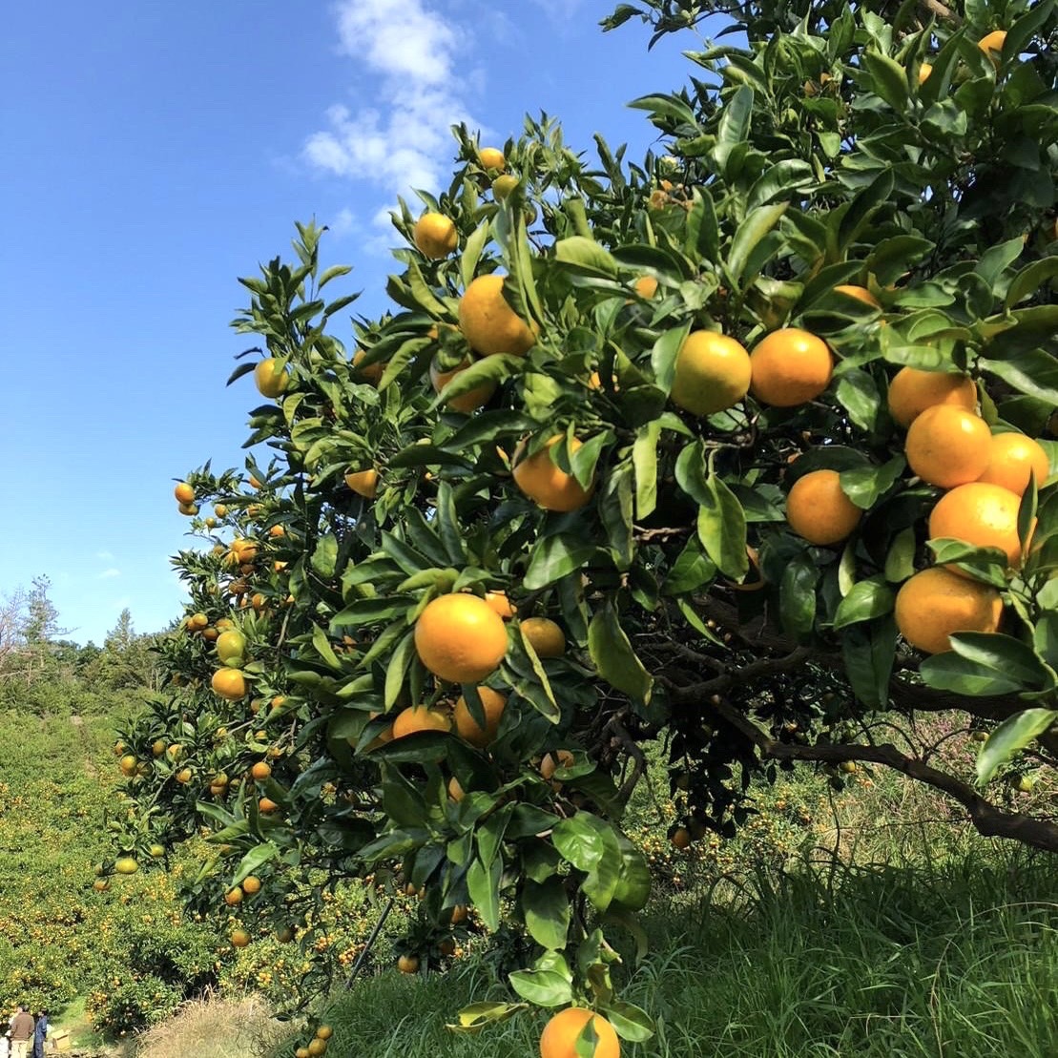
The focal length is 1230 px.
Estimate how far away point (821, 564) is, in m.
0.916
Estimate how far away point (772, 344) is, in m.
0.856
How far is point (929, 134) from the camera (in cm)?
102.6
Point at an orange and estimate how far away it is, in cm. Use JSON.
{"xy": [943, 609], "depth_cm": 78.4}
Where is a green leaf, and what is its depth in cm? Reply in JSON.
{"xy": [617, 655], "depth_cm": 86.8}
